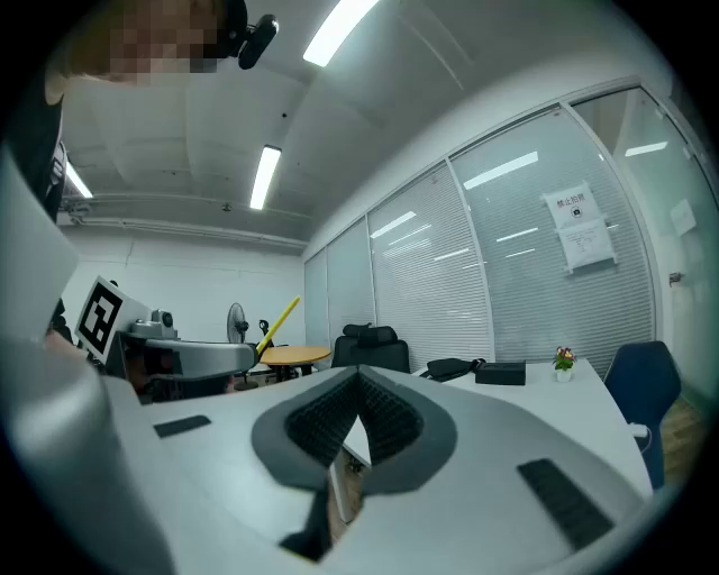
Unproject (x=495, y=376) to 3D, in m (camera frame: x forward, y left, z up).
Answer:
(0.600, -0.627, -0.422)

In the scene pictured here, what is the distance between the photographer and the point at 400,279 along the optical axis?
1.51 meters

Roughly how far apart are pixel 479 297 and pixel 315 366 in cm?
291.5

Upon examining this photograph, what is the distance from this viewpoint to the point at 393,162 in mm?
1619

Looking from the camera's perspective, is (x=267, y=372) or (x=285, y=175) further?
(x=267, y=372)

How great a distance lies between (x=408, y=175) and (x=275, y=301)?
120.82 inches

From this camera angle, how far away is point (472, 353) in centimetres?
97.0

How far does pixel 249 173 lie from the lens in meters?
2.36

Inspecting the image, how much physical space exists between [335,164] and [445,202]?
2134 mm

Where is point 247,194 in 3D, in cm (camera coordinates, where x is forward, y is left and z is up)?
(279.8, 224.9, 181.9)

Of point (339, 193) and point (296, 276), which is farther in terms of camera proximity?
point (296, 276)

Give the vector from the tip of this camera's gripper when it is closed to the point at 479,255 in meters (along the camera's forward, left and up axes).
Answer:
(0.873, -0.796, 0.251)

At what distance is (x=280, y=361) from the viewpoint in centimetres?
146.0

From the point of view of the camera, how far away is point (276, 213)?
10.478 feet

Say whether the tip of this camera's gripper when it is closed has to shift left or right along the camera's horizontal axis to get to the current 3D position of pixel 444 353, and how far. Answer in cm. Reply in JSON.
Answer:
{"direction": "right", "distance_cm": 63.2}

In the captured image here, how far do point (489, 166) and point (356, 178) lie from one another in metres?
1.75

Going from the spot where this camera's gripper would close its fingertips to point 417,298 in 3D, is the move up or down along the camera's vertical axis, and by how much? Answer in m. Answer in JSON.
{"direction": "down", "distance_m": 0.053}

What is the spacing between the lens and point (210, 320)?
2.39m

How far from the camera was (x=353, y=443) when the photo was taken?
39.4 centimetres

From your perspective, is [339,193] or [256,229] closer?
[339,193]

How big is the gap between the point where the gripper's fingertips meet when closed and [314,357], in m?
1.67

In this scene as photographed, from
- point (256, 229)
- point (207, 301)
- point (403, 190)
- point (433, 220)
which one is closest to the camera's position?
point (433, 220)

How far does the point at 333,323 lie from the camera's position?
2.41 m

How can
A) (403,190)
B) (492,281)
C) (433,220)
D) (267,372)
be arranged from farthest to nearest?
(267,372) > (403,190) > (433,220) > (492,281)

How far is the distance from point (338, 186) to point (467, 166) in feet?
6.87

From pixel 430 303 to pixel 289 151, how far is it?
287.9cm

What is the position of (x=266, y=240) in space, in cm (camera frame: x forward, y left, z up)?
(295.6, 178.2, 85.4)
